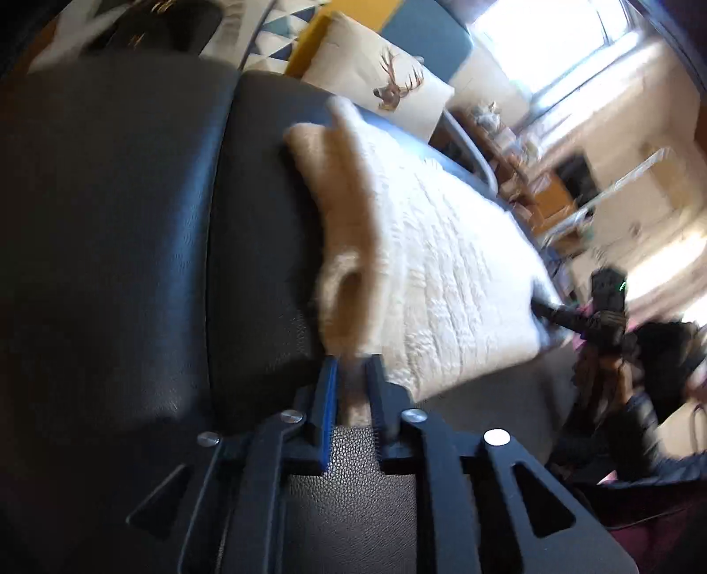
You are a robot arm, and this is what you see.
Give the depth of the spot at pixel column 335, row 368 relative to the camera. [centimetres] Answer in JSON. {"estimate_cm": 10.8}
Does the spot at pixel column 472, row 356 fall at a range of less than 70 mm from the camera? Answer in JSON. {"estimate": false}
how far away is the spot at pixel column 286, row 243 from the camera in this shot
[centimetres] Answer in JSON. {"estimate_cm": 14.5}
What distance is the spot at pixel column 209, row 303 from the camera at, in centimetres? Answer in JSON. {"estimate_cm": 10.8}
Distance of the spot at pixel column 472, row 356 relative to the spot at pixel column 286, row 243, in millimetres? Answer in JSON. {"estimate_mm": 142}
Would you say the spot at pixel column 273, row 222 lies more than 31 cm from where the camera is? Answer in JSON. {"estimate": false}
